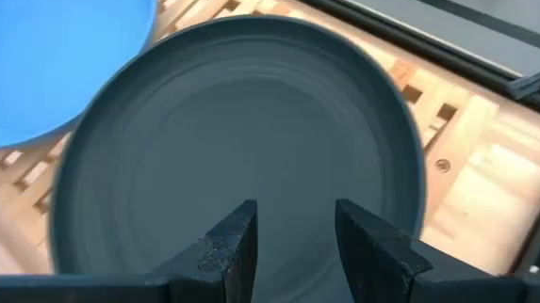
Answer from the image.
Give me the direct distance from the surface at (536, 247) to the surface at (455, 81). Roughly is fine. 0.21 m
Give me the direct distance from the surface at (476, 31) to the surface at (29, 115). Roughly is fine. 1.63 m
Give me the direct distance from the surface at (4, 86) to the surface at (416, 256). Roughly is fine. 0.30 m
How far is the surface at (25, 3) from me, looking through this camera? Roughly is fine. 0.27 m
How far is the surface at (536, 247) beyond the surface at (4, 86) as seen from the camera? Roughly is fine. 0.06 m
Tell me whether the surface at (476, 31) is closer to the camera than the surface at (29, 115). No
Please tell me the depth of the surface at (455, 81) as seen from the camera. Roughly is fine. 0.39 m
